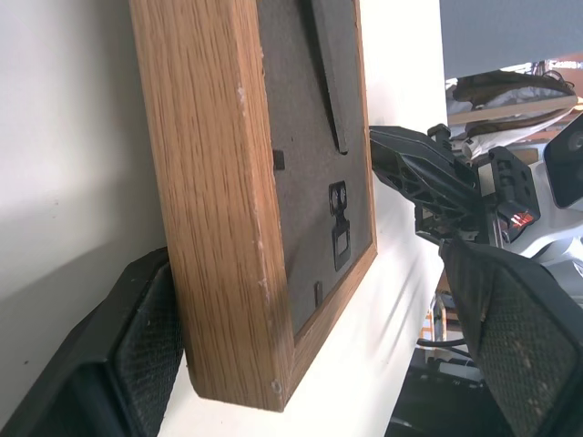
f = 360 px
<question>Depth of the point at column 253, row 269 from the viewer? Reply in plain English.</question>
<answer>Close to 0.070m.</answer>
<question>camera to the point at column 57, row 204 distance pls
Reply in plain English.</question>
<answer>That's 0.071m.</answer>
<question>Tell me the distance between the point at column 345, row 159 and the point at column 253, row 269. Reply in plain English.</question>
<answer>The distance is about 0.077m.</answer>
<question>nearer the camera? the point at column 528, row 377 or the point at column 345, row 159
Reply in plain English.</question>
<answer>The point at column 528, row 377, I think.</answer>
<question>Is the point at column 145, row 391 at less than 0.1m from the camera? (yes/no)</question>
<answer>Yes</answer>
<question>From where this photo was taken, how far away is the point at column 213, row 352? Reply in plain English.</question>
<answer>I'd say 0.076m.</answer>
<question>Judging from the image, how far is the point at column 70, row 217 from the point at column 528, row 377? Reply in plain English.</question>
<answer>0.094m</answer>
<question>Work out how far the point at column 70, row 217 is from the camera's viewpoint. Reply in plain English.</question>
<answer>The camera is 0.073m from the point at column 70, row 217.</answer>
